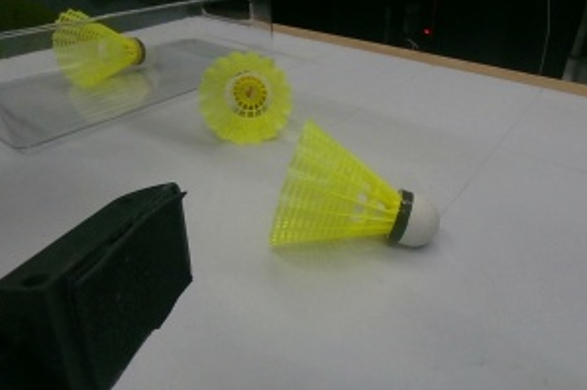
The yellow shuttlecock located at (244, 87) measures 6.3 cm across.
